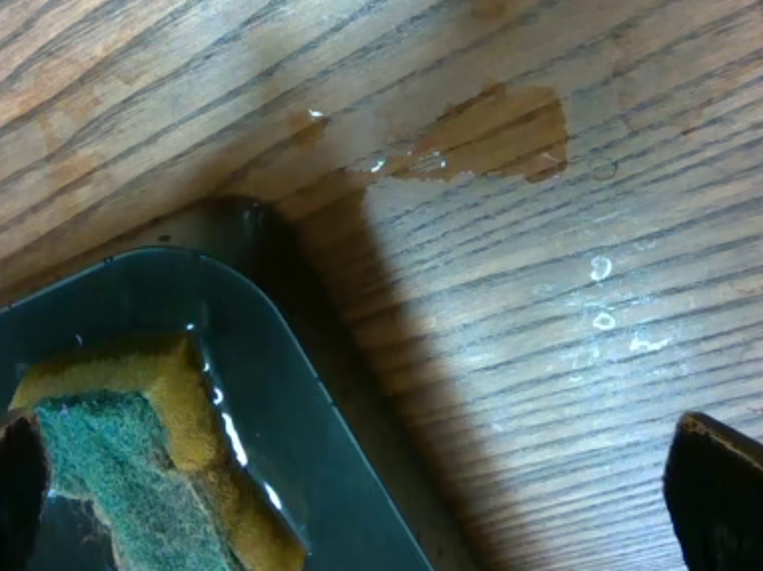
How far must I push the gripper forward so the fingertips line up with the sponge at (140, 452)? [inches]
around 2.1 in
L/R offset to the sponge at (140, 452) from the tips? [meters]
0.055 m left
